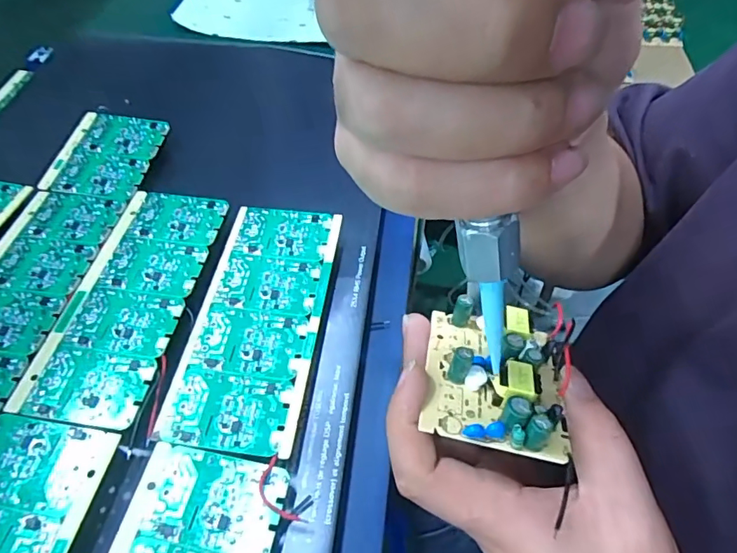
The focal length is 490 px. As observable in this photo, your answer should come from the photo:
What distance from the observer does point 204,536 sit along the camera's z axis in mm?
187

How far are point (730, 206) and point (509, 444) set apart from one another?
0.157 m

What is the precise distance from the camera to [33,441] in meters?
0.207

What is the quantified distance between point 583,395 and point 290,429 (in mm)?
124

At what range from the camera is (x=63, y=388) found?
8.73 inches

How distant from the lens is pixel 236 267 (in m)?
0.262

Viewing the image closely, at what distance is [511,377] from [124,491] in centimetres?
16.8

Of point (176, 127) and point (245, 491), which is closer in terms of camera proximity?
point (245, 491)

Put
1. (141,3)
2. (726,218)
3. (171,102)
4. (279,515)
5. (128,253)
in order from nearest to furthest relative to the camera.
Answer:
(279,515) < (726,218) < (128,253) < (171,102) < (141,3)

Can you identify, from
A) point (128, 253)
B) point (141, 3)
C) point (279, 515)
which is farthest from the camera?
point (141, 3)

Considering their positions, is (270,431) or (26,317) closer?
(270,431)

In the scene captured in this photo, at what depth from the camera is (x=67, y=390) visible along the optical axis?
221 mm

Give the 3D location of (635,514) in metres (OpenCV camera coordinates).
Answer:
(0.097, 0.087, 0.179)

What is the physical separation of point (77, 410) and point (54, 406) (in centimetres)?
1.1

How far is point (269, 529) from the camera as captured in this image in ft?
0.621

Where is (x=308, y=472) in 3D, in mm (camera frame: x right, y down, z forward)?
(-26, 86, 216)

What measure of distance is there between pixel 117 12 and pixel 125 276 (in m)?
0.561

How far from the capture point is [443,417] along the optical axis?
0.191 meters

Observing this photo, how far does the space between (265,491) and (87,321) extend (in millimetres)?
125

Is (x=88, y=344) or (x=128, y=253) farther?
(x=128, y=253)

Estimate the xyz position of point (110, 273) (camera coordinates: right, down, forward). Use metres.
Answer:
(-0.136, -0.002, 0.259)

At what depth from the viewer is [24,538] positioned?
18.6 cm

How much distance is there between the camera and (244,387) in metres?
0.222
